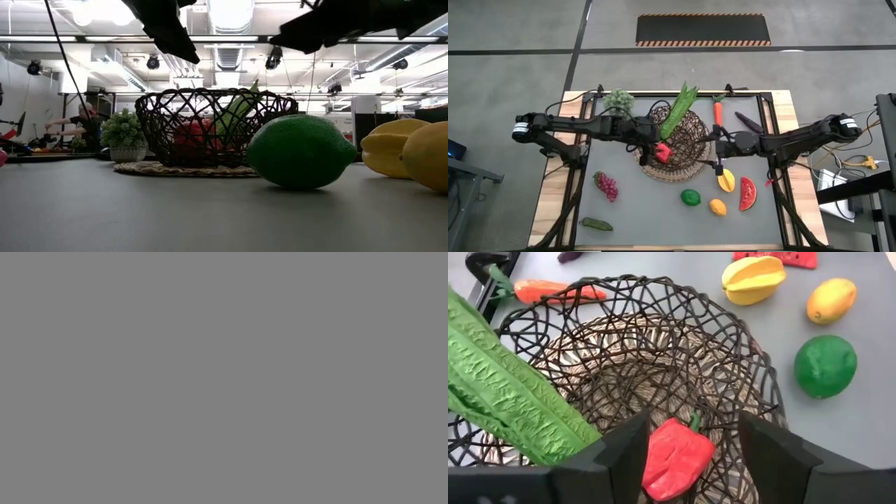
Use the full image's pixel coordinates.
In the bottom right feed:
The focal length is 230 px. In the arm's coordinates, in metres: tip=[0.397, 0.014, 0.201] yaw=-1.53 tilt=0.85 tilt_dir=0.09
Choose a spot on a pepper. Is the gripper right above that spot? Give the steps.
Pepper: at (675, 458)
Going straight down, the gripper lands at: (692, 462)
Error right in the picture: about -0.016 m
Error up in the picture: about 0.003 m
Picture right, in the arm's axes = (cos(yaw), sin(yaw)) = (cos(-1.53), sin(-1.53)) = (0.041, -0.999)
Picture up, in the arm's axes = (-sin(yaw), cos(yaw)) = (0.999, 0.041)
Move = error right * picture right + error up * picture up = -0.016 * (0.041, -0.999) + 0.003 * (0.999, 0.041) = (0.002, 0.016) m
New position = tip + move = (0.397, 0.014) + (0.002, 0.016) = (0.399, 0.030) m
Distance to move = sqrt(0.002^2 + 0.016^2) = 0.016 m
Lined up (within 0.02 m)? 0.016 < 0.02, so yes
